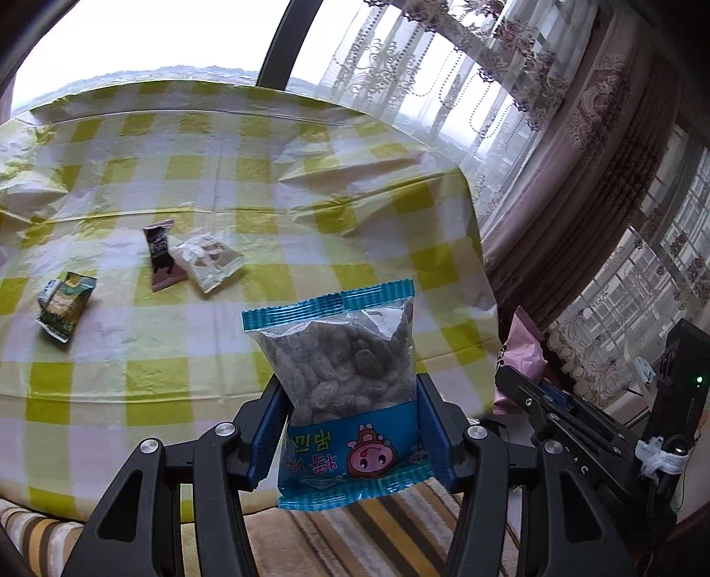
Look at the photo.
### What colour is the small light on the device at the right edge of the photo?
The small light is green.

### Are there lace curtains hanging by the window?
Yes, sheer lace curtains hang by the window.

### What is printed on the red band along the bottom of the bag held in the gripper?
The band is blue, with a pink cartoon face and lettering.

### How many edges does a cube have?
A cube has twelve edges.

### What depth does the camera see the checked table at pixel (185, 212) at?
0.294 metres

